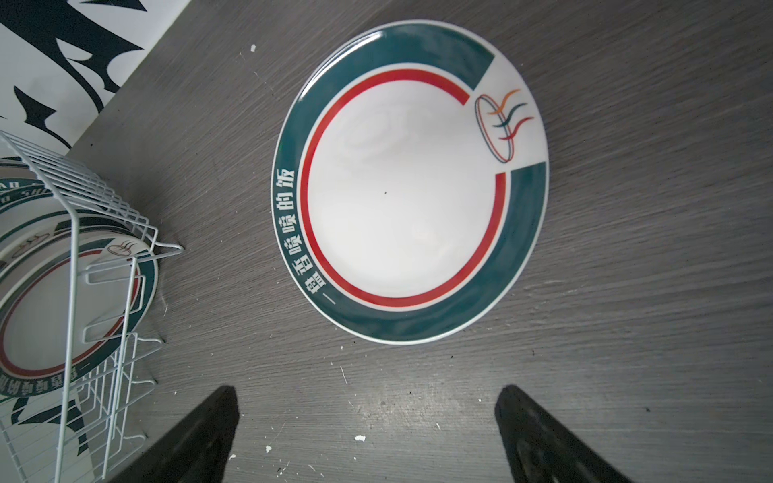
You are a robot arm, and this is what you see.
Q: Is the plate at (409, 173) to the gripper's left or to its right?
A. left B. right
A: B
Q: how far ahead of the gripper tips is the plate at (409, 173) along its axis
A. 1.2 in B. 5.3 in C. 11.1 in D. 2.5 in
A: B
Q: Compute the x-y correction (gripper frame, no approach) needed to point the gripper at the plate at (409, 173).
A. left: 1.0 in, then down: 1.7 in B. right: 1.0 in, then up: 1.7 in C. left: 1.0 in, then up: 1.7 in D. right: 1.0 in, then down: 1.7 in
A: B
